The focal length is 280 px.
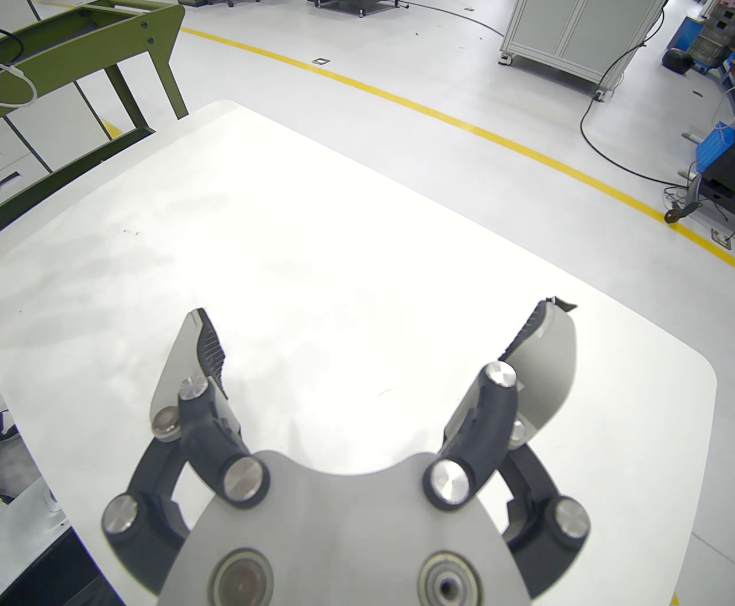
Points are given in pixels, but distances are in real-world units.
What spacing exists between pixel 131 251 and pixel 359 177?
0.374 meters

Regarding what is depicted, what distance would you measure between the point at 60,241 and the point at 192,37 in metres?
3.571

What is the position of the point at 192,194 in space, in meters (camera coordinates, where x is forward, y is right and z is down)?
(0.458, -0.266, -0.164)

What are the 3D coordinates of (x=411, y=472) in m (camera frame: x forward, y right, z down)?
(0.060, 0.013, 0.040)

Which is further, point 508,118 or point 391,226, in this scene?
point 508,118

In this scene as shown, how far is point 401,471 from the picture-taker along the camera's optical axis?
0.198 feet

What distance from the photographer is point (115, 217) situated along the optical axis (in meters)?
0.437

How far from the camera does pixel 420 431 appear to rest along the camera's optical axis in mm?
289

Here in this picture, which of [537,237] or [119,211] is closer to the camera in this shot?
[119,211]

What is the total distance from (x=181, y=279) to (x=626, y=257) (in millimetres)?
1743

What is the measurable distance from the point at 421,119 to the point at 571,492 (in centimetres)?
204.1

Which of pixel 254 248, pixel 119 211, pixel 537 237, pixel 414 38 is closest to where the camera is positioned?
pixel 254 248

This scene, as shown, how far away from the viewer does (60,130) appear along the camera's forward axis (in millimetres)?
1452

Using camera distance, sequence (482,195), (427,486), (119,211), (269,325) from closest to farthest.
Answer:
(427,486)
(269,325)
(119,211)
(482,195)

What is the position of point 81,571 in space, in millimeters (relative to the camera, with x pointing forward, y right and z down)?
(457, -513, 536)

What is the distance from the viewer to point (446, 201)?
54.04 inches

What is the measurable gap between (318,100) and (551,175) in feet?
5.229

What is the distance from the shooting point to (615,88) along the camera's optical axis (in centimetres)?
219.4

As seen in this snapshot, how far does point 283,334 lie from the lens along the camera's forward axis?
1.120ft

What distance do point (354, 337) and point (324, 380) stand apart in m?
0.062

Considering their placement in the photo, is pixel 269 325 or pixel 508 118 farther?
pixel 508 118

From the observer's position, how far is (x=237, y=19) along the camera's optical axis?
9.503ft

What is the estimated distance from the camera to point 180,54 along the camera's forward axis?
2.402 metres
